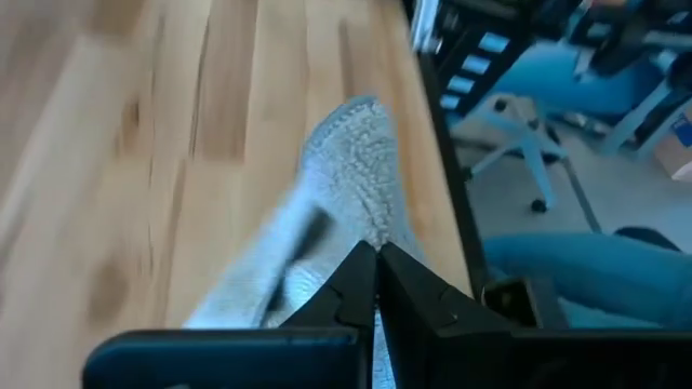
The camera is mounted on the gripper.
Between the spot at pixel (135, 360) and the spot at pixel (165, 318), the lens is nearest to the spot at pixel (135, 360).
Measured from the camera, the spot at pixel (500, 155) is 166.0cm away.
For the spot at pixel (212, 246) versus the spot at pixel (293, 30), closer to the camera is the spot at pixel (212, 246).
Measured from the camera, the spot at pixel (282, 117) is 30.3cm away.
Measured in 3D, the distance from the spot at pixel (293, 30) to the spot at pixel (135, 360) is 38.2cm.
